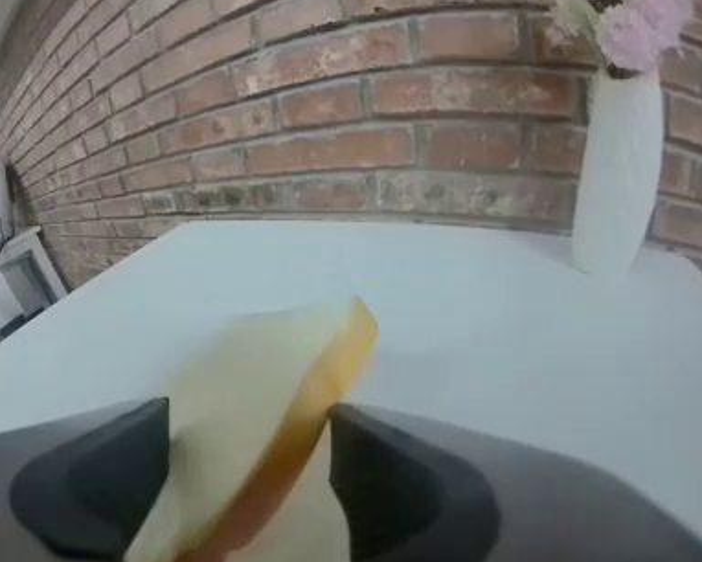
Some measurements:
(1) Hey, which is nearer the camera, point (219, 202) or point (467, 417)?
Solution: point (467, 417)
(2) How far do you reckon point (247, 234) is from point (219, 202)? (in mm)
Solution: roughly 105 millimetres
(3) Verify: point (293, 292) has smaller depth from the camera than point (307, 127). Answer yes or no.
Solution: yes
